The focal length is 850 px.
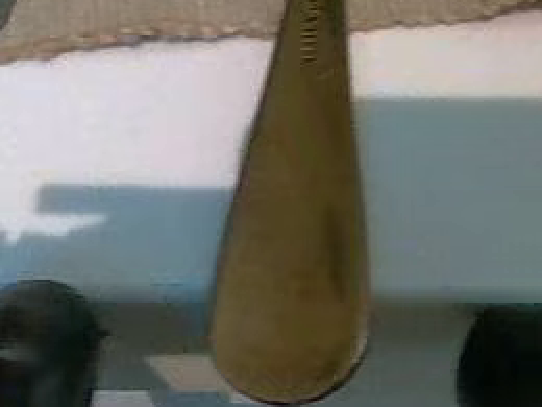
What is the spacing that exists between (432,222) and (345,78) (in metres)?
0.02

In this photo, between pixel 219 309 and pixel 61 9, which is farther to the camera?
pixel 61 9

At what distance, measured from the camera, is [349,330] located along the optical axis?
0.322 ft

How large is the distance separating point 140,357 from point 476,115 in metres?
0.06

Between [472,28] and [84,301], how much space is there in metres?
0.07

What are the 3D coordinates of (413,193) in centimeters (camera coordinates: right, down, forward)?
(1.8, -0.1, 10.7)

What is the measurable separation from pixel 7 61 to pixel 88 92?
0.042 ft

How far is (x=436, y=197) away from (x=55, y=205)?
48 millimetres

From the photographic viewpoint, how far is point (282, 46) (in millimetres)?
114

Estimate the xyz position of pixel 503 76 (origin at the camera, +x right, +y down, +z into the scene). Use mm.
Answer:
(31, -17, 116)

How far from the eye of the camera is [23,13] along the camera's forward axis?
11.9cm

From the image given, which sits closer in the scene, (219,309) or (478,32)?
(219,309)

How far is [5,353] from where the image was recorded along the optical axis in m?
0.08

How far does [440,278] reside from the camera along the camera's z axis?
0.332 ft

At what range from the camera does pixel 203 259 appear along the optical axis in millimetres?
102

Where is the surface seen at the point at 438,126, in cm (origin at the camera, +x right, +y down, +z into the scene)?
(2.1, -1.0, 11.2)

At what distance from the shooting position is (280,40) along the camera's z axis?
0.378ft

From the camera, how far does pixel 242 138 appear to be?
110 mm

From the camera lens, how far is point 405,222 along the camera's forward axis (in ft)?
0.34

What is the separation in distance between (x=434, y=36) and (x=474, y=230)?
0.03 m
